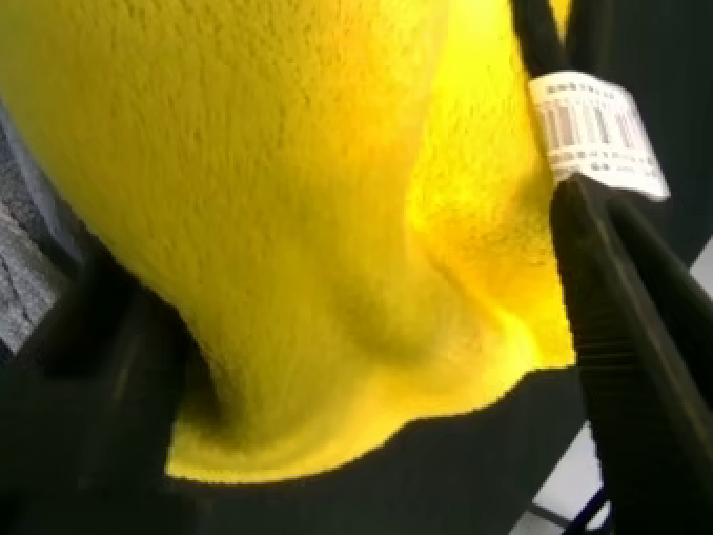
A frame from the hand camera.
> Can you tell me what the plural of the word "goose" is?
Geese
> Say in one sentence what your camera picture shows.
It shows a close-up of a fuzzy yellow cloth between black gripper parts, with a white barcode label at the upper right.
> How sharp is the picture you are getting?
It is rather soft and blurry, especially in the fine print.
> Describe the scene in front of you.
A bright yellow, fuzzy cloth fills much of the view, hanging between dark gripper parts at the left and right. A white label with a barcode is attached near the upper right. Behind the cloth is a dark surface, with some grey fabric at the left edge and light floor-like areas at the lower right.
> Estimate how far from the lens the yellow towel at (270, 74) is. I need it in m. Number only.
0.09
